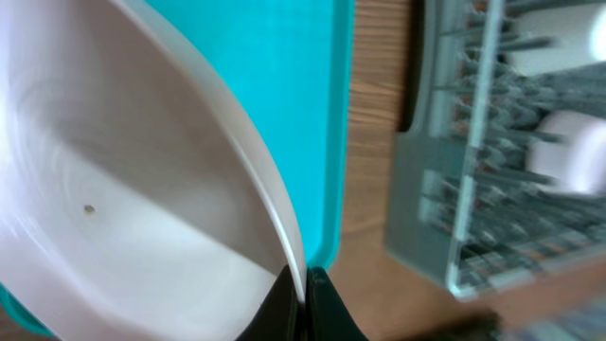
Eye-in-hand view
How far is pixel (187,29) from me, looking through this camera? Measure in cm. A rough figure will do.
26 centimetres.
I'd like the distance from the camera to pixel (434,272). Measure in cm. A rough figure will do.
I'd estimate 34 centimetres.
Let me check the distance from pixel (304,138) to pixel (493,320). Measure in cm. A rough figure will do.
It's about 47 centimetres.
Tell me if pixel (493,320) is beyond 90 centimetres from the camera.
no
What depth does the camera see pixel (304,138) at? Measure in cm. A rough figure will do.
32 centimetres from the camera.
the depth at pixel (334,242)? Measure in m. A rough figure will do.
0.35 metres, roughly.
